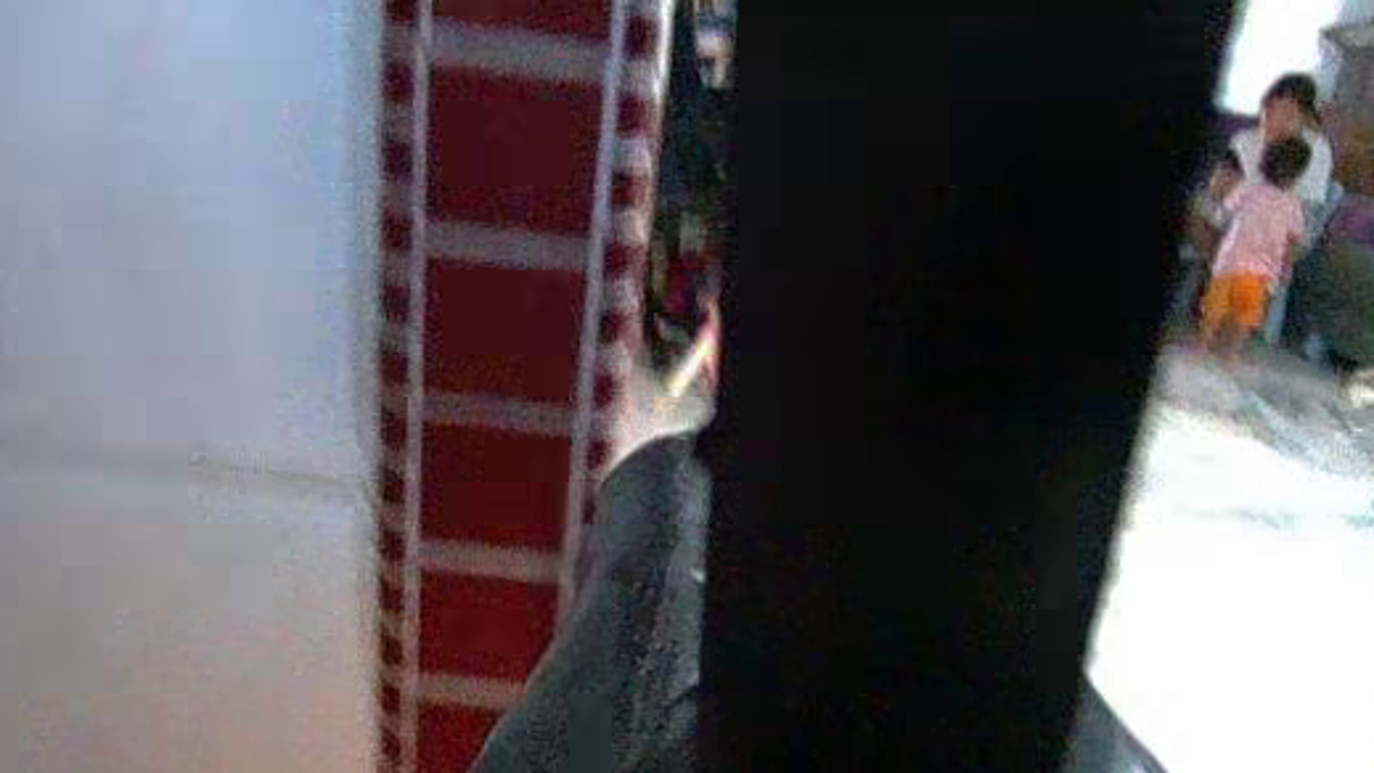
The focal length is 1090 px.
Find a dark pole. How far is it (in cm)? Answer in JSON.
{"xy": [980, 33], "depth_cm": 4.9}
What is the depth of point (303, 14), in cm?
27.7
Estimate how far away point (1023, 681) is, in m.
0.056
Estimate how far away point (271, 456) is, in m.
0.335
